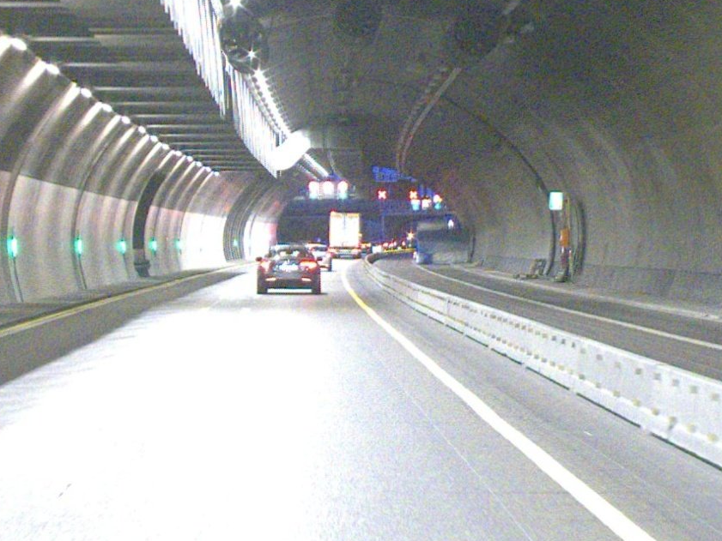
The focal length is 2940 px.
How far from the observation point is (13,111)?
56.6m

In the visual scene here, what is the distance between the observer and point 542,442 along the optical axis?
2238 cm

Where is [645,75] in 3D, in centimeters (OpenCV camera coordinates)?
(716, -491, 7428)

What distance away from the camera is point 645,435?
2333 cm

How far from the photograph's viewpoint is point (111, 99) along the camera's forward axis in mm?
72348

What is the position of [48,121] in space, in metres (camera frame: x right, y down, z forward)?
(-6.76, -3.20, 63.47)

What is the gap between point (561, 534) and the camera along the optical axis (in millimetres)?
15368

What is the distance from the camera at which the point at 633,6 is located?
64522 millimetres

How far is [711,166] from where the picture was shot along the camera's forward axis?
74.7m

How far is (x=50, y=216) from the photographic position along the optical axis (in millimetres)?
71334

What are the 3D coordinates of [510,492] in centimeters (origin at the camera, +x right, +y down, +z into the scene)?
(92, 136, 1814)

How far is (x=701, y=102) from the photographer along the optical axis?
2740 inches
